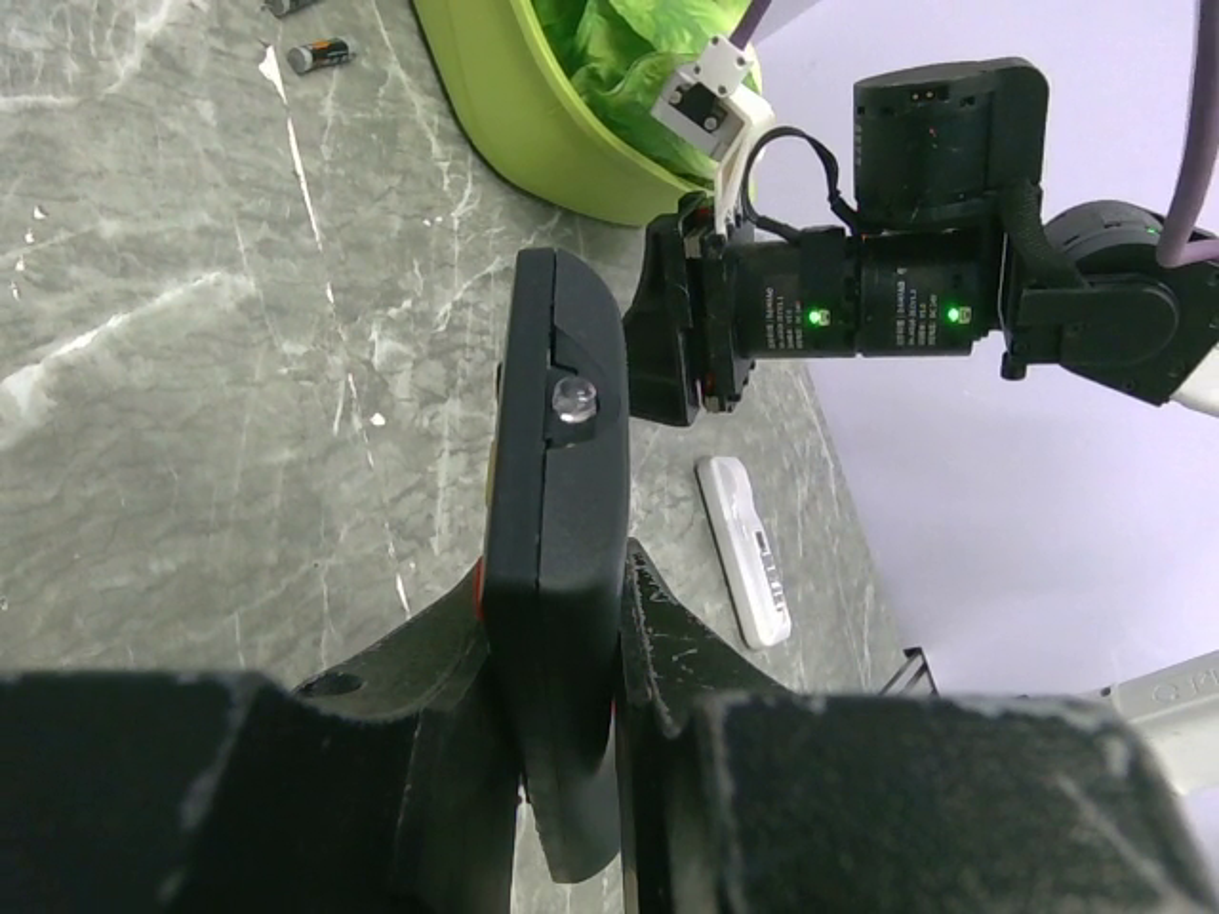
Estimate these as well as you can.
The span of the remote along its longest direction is 5.1 inches.
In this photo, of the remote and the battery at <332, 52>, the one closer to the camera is the battery.
